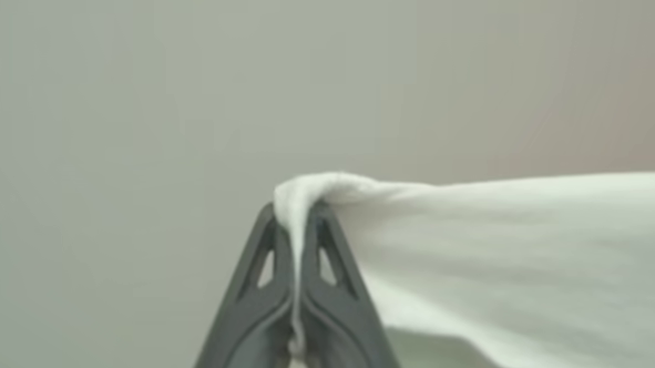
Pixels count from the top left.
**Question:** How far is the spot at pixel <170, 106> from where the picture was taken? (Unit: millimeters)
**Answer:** 312 mm.

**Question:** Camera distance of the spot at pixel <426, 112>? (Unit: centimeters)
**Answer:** 33.0 cm.

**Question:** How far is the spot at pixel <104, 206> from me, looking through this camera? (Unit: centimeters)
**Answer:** 32.3 cm.

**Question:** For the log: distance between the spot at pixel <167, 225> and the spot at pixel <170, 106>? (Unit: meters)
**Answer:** 0.077 m.

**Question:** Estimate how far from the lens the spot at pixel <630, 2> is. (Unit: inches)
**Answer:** 12.8 in.

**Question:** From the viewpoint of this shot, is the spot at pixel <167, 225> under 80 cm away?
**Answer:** Yes.

